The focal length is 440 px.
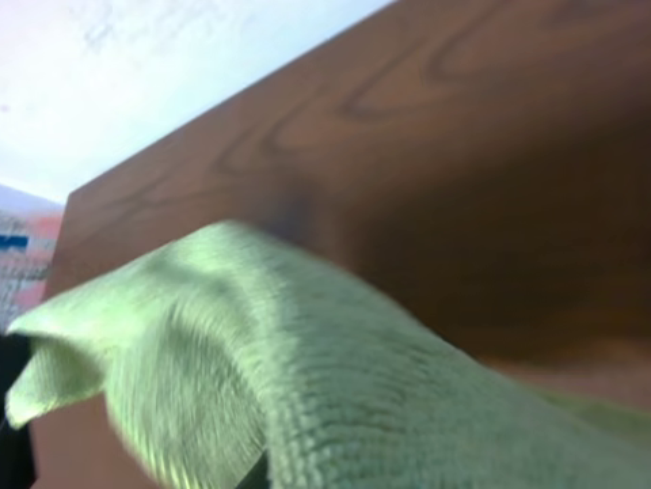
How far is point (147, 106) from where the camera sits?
68.1 centimetres

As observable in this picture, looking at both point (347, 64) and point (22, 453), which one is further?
point (347, 64)

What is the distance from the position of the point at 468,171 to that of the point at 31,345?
0.290m

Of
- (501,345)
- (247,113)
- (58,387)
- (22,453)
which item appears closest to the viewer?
(58,387)

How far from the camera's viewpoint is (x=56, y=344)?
211 millimetres

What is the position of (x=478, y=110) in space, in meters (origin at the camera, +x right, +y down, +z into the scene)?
(0.116, -0.101, 0.333)

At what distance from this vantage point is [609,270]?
9.77 inches

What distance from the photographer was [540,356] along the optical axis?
0.259 meters

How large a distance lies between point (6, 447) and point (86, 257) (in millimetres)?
590

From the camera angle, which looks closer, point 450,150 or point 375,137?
point 450,150

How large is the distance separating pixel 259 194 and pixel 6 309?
87.1 cm

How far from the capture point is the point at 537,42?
317 millimetres

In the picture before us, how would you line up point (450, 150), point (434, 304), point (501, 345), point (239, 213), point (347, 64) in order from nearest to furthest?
point (501, 345), point (434, 304), point (450, 150), point (347, 64), point (239, 213)

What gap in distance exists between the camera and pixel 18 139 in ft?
2.648

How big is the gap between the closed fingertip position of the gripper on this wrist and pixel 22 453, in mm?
221

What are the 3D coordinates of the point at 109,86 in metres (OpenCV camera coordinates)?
(-0.321, -0.235, 0.649)

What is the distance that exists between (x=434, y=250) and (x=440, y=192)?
46 millimetres

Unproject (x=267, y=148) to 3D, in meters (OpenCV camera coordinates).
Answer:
(-0.064, -0.107, 0.494)

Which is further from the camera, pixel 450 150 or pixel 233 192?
pixel 233 192

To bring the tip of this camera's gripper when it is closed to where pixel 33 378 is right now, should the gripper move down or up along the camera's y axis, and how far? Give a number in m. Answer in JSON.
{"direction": "down", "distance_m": 0.027}

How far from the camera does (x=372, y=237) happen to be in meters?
0.364

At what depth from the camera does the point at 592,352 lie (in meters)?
0.243

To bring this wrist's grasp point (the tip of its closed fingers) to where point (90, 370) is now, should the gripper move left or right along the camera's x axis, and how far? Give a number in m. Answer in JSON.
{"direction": "left", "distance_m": 0.113}

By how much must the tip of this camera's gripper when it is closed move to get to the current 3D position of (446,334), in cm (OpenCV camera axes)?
(8.3, 2.7, 20.4)

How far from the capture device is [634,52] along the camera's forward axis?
0.272 meters

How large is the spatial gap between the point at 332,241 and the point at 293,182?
0.092 meters

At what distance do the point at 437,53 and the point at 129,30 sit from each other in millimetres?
398
